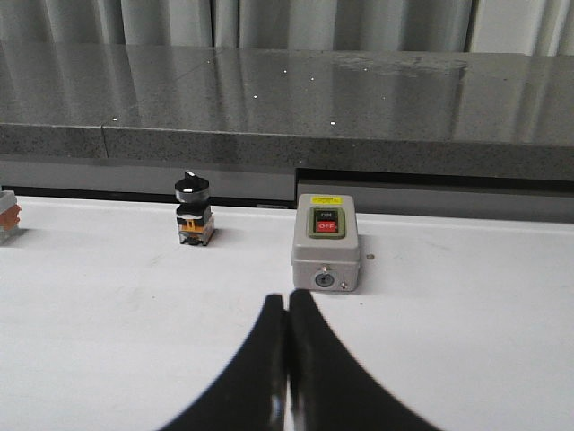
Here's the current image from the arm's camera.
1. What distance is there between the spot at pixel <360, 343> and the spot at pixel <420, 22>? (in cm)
90.4 centimeters
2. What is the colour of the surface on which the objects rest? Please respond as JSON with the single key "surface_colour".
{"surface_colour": "white"}
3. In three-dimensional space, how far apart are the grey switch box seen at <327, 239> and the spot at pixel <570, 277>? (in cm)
24.0 centimeters
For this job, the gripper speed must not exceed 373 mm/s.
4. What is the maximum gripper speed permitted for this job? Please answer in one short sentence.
The maximum permitted gripper speed is 373 mm/s.
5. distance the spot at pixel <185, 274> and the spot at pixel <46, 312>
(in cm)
11.9 centimeters
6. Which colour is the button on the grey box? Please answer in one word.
Red
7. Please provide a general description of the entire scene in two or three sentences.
A grey box with a red button stands on a white surface, with a small black and orange object to its left and another item partly visible at the left edge. Dark grey panels or slabs extend across the background. The dark tip of a gripper is visible at the bottom of the image.
